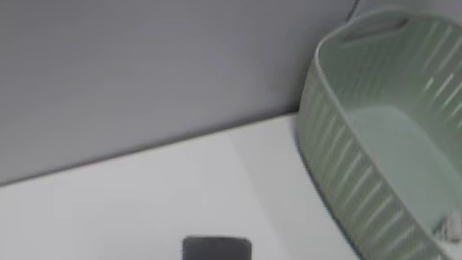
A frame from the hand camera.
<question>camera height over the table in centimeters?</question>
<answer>~33.9cm</answer>
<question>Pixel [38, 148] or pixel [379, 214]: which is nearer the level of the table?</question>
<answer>Pixel [38, 148]</answer>
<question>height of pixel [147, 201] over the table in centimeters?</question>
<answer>~0.0cm</answer>
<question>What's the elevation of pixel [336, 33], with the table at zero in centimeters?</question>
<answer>~9.2cm</answer>
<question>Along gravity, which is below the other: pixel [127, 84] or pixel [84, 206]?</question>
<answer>Pixel [84, 206]</answer>
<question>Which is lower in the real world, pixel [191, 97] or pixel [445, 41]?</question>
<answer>Pixel [191, 97]</answer>
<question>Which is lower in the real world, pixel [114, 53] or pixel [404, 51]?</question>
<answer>Pixel [404, 51]</answer>
